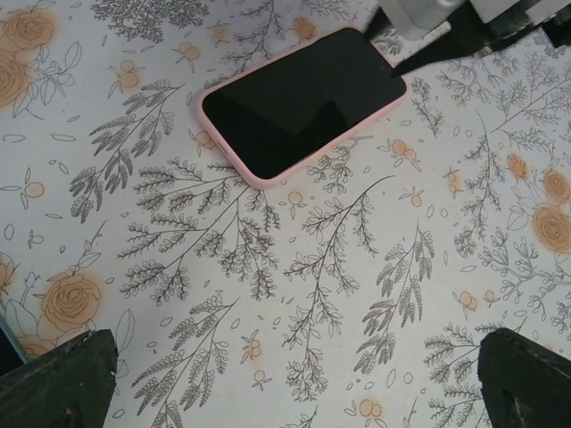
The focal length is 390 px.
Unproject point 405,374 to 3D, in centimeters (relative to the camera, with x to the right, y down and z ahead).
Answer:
(7.2, 9.6, 23.0)

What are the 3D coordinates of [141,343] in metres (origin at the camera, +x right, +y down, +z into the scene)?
(-0.075, 0.067, 0.200)

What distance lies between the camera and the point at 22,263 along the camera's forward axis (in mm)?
198

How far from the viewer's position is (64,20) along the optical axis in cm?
24.8

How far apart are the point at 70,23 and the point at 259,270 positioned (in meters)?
0.201

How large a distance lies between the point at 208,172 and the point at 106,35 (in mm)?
116

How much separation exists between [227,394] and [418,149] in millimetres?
213

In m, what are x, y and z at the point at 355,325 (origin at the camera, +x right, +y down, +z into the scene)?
(0.042, 0.067, 0.232)

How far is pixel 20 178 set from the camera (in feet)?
0.691

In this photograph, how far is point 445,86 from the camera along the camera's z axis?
318 millimetres

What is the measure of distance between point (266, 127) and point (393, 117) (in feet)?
0.344

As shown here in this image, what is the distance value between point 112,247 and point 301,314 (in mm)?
112

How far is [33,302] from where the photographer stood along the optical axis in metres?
0.194

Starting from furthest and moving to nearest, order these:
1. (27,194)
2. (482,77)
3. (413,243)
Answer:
(482,77) > (413,243) > (27,194)

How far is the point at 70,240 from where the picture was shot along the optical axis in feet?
0.680

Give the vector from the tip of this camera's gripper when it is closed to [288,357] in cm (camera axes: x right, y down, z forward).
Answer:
(-0.1, 4.6, 12.1)

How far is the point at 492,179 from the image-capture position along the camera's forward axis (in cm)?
29.8

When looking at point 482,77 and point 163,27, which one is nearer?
point 163,27

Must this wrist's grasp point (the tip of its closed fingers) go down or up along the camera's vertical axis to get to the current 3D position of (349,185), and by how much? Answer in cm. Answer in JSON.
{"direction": "up", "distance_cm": 5.3}

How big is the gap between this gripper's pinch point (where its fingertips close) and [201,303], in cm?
12.9

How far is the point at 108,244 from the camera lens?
211 millimetres

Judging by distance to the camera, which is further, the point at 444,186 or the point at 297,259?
the point at 444,186

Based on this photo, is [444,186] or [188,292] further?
[444,186]

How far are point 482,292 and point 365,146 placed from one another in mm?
129

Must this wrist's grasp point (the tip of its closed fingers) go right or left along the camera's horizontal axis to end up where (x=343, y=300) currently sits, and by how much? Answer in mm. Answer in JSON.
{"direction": "right", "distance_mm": 32}

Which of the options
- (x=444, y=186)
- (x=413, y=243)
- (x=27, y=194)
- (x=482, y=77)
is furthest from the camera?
(x=482, y=77)

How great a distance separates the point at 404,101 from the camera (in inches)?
11.79
